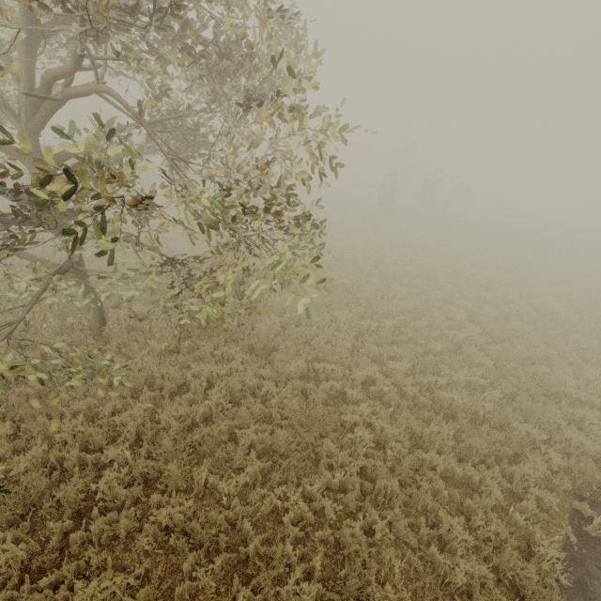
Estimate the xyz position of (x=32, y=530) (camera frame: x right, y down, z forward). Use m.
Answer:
(-4.05, 3.47, 4.54)

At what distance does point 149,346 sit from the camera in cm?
841

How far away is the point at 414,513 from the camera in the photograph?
541cm

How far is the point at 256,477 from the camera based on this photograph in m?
5.56

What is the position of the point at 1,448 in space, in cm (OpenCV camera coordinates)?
(-549, 271, 552)

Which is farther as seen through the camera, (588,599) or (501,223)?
(501,223)

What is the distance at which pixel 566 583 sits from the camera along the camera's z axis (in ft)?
14.6

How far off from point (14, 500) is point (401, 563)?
5947 millimetres

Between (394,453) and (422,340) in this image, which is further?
(422,340)

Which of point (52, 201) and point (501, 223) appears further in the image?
point (501, 223)

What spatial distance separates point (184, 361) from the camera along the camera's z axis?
768 cm

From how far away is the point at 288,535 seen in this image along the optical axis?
15.9 ft

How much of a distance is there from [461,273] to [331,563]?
14778 millimetres

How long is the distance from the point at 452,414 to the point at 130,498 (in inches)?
281

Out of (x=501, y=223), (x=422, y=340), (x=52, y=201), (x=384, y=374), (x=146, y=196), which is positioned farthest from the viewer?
(x=501, y=223)

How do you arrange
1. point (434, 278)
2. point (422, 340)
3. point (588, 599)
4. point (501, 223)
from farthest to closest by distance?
point (501, 223) > point (434, 278) > point (422, 340) > point (588, 599)

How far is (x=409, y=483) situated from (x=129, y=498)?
4.84 m

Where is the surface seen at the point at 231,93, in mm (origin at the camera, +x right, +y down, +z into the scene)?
(-1349, -4046, 5871)

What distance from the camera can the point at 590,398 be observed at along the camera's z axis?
8344 mm

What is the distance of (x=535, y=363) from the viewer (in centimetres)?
934

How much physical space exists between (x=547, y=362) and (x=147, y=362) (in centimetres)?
1165

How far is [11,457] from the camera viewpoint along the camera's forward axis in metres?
5.37
